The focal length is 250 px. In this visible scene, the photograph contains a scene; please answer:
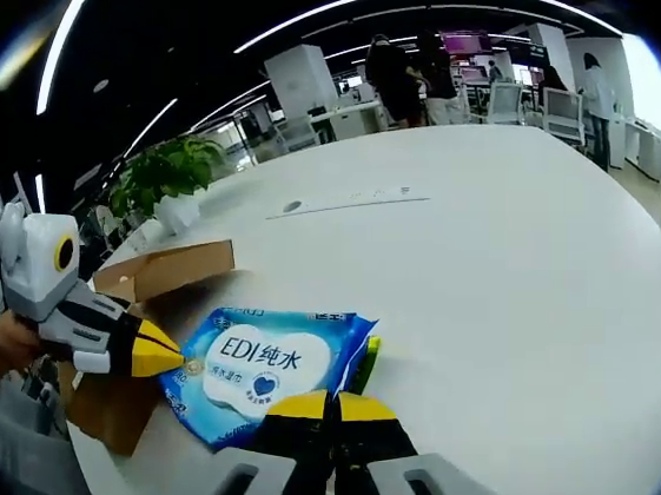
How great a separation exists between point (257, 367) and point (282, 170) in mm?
750

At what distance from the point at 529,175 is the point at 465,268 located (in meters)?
0.287

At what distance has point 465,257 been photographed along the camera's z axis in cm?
22.4

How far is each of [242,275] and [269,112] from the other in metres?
6.032

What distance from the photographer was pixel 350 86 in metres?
4.903

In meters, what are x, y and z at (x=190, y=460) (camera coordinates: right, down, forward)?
(-0.120, 0.174, 0.125)

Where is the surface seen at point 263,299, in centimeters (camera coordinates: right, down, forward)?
(-7.7, 5.9, 27.2)

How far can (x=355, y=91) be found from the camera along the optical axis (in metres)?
4.617

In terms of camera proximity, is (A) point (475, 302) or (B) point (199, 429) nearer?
(B) point (199, 429)

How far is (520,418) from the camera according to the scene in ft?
0.300

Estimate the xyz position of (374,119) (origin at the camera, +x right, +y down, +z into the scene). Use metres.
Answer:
(0.574, -1.733, 3.002)

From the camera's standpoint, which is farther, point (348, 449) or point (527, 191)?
point (527, 191)

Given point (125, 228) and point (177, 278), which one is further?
point (125, 228)

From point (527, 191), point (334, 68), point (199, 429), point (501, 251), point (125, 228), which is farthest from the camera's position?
point (334, 68)

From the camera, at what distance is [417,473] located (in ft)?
0.136

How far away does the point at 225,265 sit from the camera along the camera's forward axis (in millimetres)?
313

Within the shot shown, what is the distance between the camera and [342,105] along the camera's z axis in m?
4.732

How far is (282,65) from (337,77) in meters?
1.411

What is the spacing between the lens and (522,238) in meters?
0.215

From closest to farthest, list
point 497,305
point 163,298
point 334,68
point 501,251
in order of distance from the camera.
point 497,305 → point 501,251 → point 163,298 → point 334,68

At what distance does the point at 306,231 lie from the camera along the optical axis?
0.372 meters

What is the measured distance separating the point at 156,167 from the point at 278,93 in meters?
5.345

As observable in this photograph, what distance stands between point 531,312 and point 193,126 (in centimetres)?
693.9
